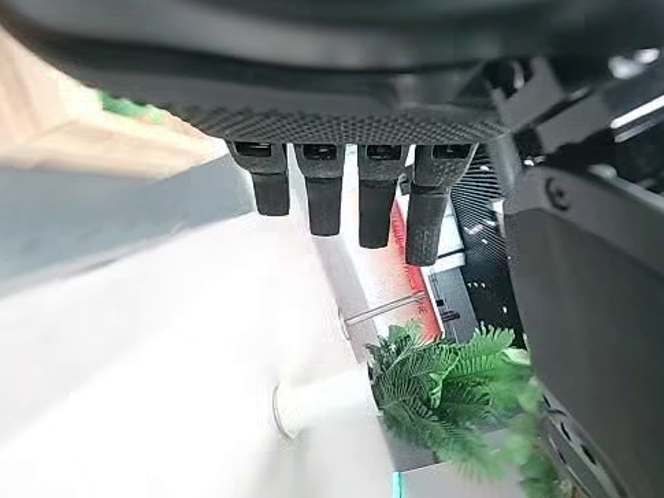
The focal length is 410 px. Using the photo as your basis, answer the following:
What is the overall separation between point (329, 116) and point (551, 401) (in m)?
0.070

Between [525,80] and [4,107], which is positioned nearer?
[525,80]

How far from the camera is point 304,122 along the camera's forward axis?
80mm

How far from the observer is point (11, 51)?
38.8 centimetres

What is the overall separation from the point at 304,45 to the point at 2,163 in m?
0.513

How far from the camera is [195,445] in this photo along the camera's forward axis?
1182mm

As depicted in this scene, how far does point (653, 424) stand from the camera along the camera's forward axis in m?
0.058

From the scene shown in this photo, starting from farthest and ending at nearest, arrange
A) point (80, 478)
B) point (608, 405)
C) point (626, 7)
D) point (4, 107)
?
point (80, 478), point (4, 107), point (608, 405), point (626, 7)

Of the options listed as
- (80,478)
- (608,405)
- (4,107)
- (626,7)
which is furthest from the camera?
(80,478)

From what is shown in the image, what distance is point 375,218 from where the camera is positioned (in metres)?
0.166

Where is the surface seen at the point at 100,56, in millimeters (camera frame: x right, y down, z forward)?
(-29, -24, 53)

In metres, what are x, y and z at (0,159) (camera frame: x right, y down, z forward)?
(-0.325, -0.088, 0.419)

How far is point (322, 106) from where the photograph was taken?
0.063 meters

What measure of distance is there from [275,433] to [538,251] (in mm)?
1754

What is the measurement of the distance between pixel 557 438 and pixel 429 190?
0.287 feet

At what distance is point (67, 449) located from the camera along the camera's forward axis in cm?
85.1

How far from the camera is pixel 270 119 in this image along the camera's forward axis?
8.0cm

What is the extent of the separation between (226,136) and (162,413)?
47.05 inches

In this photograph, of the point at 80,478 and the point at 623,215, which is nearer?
the point at 623,215

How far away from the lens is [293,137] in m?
0.091

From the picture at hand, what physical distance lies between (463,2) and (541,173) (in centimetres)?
2.8

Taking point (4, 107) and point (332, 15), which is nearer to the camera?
point (332, 15)

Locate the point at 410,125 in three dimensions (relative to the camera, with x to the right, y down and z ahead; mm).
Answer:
(14, -22, 76)
